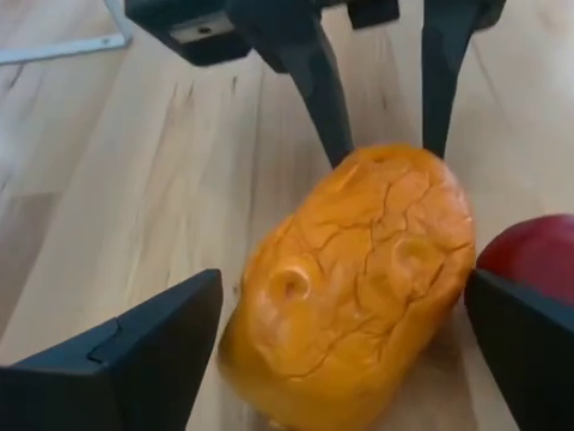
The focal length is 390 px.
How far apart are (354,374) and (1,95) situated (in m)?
0.303

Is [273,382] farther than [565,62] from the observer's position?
No

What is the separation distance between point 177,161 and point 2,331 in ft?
0.340

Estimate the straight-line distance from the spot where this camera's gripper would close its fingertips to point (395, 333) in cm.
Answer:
1.9

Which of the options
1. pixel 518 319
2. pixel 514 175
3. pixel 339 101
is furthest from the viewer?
pixel 514 175

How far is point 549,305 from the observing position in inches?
3.02

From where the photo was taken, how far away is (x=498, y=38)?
0.695 ft

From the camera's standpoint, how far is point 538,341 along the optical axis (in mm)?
73

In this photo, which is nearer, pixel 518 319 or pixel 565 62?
pixel 518 319

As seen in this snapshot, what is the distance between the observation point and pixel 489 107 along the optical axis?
0.603ft

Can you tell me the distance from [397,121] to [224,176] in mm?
90

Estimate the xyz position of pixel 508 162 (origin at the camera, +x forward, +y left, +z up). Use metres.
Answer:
(0.163, -0.097, 0.023)

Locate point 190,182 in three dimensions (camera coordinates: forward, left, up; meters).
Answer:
(0.193, 0.047, 0.016)

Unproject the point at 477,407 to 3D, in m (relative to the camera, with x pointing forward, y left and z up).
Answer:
(0.114, -0.059, -0.059)

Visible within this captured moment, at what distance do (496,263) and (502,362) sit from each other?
0.027m

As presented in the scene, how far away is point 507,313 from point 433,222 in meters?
0.030

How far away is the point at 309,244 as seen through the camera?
0.104 meters

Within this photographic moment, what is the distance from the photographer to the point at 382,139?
18.5cm

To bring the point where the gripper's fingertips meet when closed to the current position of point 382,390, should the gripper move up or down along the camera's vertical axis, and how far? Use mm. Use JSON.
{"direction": "down", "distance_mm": 23}

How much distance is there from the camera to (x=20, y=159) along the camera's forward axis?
0.230 m

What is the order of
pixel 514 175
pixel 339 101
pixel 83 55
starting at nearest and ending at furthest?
pixel 339 101 → pixel 514 175 → pixel 83 55

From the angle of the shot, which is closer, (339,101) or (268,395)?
(268,395)

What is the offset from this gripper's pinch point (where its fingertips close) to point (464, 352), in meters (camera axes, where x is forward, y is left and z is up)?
(0.015, -0.040, -0.025)

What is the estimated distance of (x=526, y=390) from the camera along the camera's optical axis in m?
0.077

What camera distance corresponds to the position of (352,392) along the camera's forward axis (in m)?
0.091

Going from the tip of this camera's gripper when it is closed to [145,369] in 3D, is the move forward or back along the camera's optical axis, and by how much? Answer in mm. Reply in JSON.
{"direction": "back", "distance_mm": 41}

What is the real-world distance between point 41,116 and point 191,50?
0.136 m
